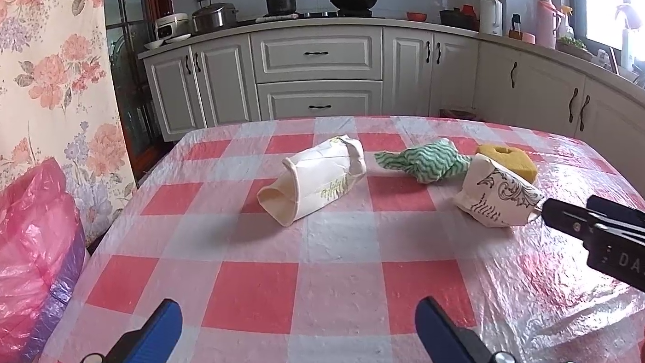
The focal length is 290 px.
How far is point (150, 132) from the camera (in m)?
1.92
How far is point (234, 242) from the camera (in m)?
0.22
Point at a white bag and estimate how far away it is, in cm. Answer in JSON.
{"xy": [322, 173], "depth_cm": 21.8}
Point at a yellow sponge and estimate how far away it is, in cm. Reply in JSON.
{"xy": [513, 159], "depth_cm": 22.8}
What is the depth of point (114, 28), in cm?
130.1
